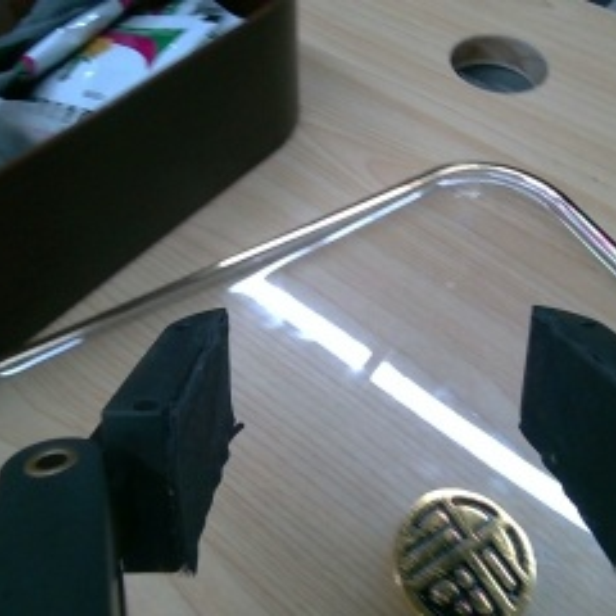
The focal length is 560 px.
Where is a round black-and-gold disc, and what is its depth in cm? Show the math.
Pixel: (465, 558)
Opposite edges: (396, 553), (532, 553)
Span in pixels = 532 - 396 = 136 px
True span ~ 3.9 cm
Distance = focal length * true span / span in pixels = 560 * 3.9 / 136 = 16.1 cm
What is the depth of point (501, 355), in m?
0.194
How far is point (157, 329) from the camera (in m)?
0.196
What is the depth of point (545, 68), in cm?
28.4
